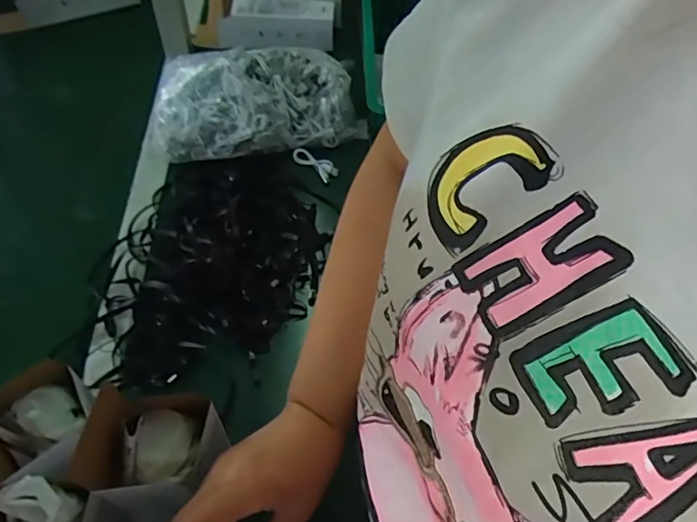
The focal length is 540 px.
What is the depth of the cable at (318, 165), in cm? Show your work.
Opposite edges: (295, 148), (335, 177)
Real size ≈ 7.2 cm
Size in pixels = √((335 − 295)² + (177 − 148)²) = 49 px
Distance = focal length × real size ÷ size in pixels = 540 × 7.2 ÷ 49 = 79.3 cm
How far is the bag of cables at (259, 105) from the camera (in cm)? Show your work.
Opposite edges: (152, 112), (350, 91)
Real size ≈ 29.9 cm
Size in pixels = √((350 − 152)² + (112 − 91)²) = 199 px
Distance = focal length × real size ÷ size in pixels = 540 × 29.9 ÷ 199 = 81.1 cm
